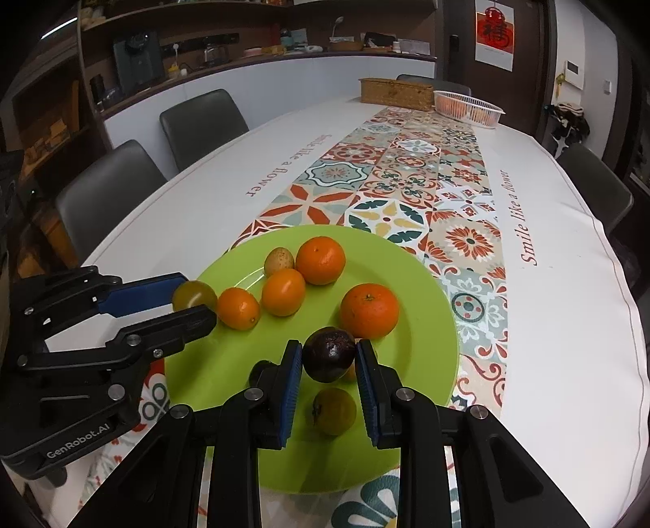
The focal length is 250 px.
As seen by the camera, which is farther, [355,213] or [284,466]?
[355,213]

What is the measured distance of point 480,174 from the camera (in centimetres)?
36.0

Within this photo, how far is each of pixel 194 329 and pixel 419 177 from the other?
1.180 ft

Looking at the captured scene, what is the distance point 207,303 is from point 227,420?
82mm

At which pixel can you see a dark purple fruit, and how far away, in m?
(330, 354), 0.113 m

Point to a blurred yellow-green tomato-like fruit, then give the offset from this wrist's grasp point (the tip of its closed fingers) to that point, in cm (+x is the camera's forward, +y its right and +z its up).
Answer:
(193, 293), offset (-0.1, -7.8, 2.9)

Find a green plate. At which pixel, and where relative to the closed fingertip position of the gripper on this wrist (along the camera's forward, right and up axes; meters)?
(418, 280), offset (0.064, 0.071, 0.036)

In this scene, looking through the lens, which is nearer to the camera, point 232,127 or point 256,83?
point 232,127

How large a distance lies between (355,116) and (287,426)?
75.1cm

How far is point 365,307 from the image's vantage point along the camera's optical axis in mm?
163

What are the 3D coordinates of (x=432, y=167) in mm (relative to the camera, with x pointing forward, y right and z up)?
(369, 175, 191)

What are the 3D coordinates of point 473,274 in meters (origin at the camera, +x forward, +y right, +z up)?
(0.219, 0.142, 0.005)

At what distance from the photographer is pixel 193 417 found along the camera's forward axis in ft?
0.215

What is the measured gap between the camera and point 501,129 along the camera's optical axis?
626mm

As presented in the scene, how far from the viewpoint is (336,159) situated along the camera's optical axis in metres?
0.396

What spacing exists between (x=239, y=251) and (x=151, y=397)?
16.0cm

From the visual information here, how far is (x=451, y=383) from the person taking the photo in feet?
0.447

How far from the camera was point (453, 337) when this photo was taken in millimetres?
157

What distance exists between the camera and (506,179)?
1.161 ft

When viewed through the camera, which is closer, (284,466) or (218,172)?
(284,466)
